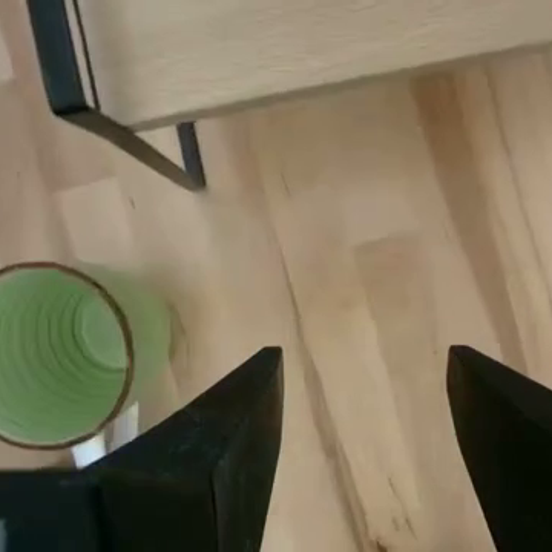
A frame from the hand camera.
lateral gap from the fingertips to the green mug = 159mm left
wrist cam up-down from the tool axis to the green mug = 76mm down
